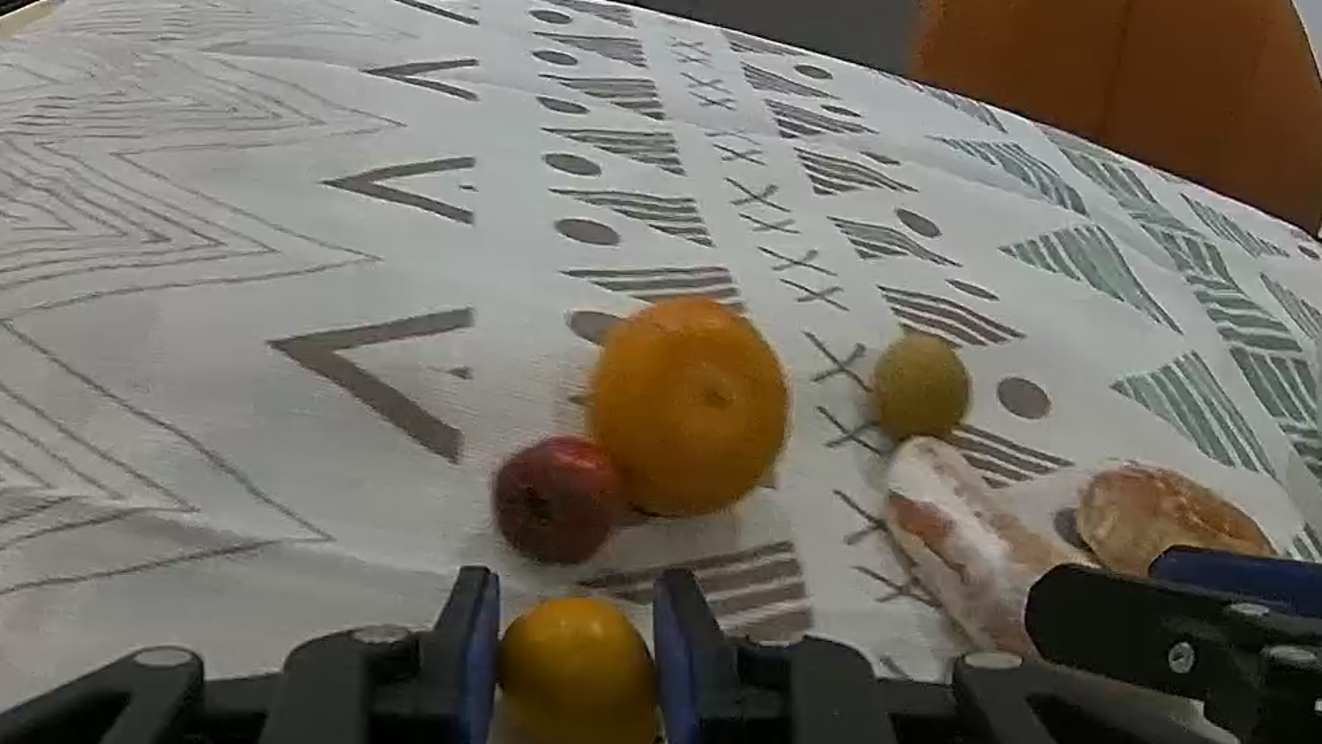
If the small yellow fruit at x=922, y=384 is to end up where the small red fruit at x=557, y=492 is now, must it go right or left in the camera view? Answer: Left.
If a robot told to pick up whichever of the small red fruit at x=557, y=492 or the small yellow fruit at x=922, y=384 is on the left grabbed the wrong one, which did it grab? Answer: The small yellow fruit.
